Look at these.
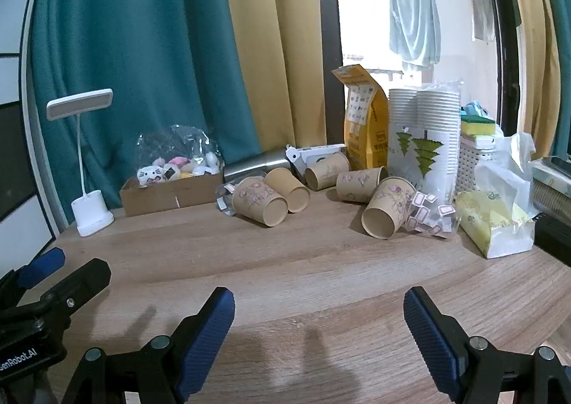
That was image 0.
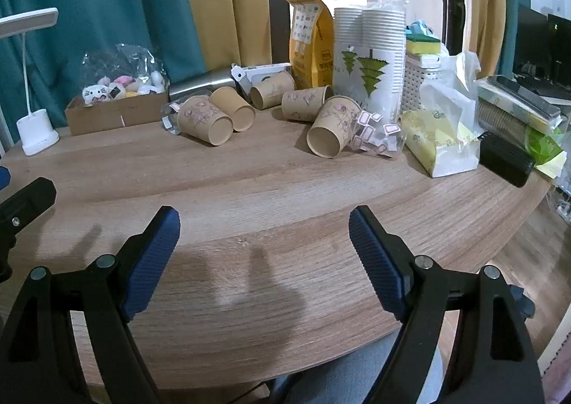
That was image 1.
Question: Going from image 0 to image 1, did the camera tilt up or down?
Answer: down

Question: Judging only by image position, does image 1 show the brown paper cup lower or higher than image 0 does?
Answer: higher

